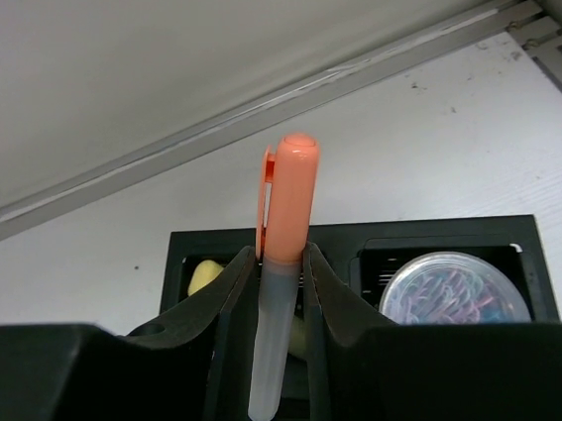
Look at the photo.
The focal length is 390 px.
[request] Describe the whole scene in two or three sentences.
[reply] A black gripper holds a marker with an orange cap and a whitish body upright in front of the camera. Behind it, on a scuffed white surface, is a black tray holding something yellowish on the left and a round, clear-looking item with pink and bluish strands on the right. A pale wall or panel with a grey strip along its bottom edge runs diagonally across the back.
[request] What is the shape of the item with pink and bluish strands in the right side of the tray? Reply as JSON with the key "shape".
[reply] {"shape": "round"}
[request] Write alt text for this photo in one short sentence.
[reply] A black gripper holds an orange-capped marker above a black tray on a white surface.
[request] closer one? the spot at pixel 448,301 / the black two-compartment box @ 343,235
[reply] the spot at pixel 448,301
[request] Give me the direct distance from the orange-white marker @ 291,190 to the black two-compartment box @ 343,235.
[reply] ~83 mm
